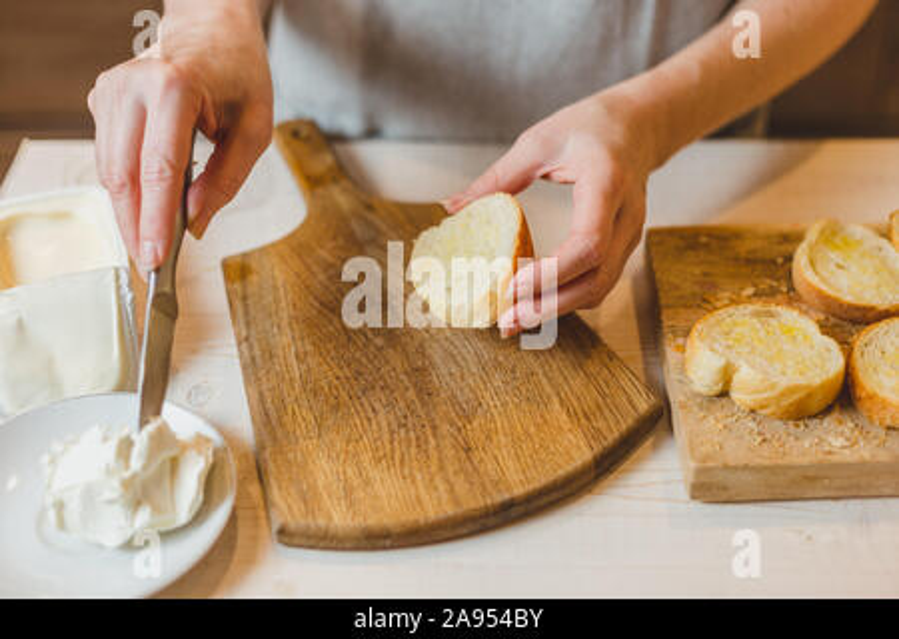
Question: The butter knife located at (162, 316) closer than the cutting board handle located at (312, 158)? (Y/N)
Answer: Y.

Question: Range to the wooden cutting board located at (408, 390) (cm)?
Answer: That's 74 cm.

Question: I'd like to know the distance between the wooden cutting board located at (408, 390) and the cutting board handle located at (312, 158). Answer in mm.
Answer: About 240 mm.

